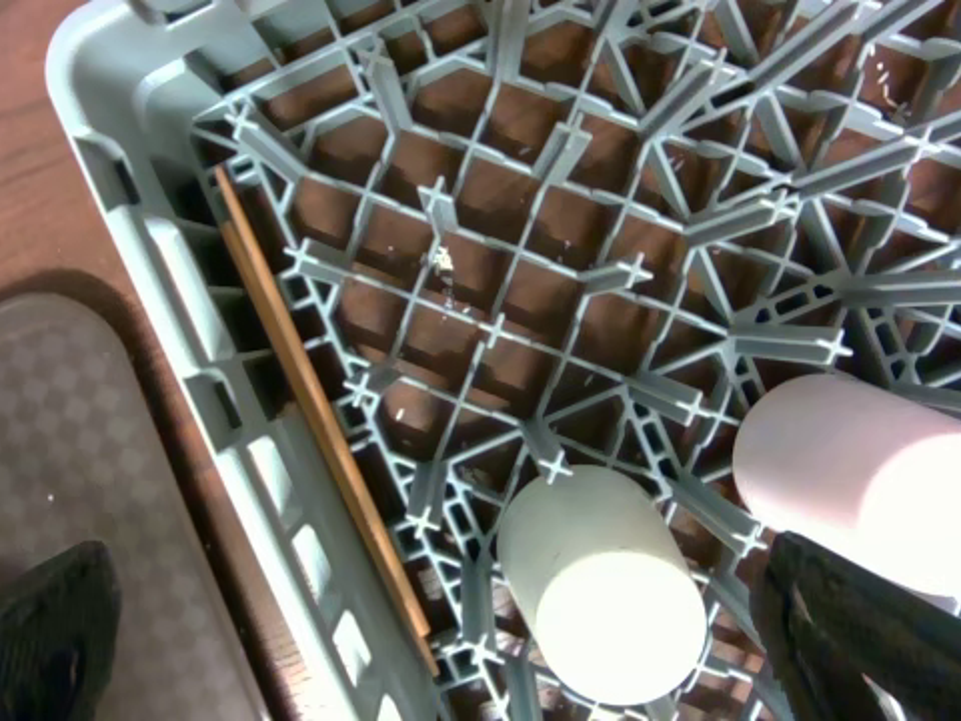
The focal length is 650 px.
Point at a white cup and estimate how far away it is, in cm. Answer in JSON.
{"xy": [607, 599], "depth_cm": 22.0}
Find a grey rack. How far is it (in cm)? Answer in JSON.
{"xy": [887, 287], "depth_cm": 27.3}
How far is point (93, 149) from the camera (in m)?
0.239
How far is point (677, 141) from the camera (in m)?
0.299
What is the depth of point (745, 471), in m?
0.290
